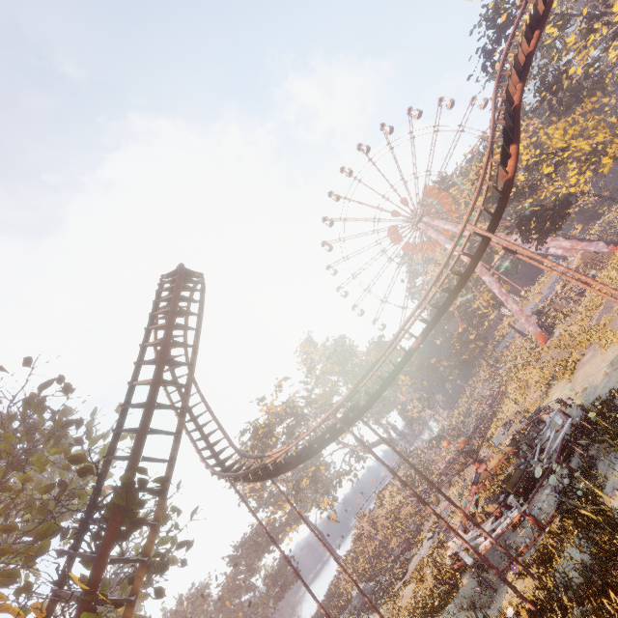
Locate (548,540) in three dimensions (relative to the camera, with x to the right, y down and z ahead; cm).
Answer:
(998, 962, 1285)

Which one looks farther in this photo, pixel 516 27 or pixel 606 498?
pixel 516 27

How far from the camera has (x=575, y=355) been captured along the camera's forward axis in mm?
27594

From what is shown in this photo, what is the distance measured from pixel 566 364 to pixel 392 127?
175 ft

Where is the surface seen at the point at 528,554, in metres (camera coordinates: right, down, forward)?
(10.15, 11.36, 14.28)

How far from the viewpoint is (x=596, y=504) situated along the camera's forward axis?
1247cm

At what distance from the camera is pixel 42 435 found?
1276 cm

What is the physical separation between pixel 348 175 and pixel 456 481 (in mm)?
57599

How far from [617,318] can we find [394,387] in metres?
44.5

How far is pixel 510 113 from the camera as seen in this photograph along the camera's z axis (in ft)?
45.9

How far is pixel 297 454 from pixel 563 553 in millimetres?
11234

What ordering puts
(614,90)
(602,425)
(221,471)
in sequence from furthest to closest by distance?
(614,90)
(221,471)
(602,425)

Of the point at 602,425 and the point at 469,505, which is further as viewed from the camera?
the point at 469,505

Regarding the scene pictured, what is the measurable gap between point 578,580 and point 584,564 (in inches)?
25.7

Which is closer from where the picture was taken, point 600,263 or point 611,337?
point 611,337

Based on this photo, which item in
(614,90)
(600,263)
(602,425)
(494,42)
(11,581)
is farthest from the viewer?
(614,90)

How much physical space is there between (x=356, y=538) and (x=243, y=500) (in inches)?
1613

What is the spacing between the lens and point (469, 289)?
2709 inches

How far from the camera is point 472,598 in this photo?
14820mm

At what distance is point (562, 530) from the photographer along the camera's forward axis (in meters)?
13.2

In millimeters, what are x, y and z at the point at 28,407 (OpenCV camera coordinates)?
(-11575, 4044, 12750)

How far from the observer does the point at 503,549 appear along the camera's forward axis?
1233 centimetres

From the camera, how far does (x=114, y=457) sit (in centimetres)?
1042
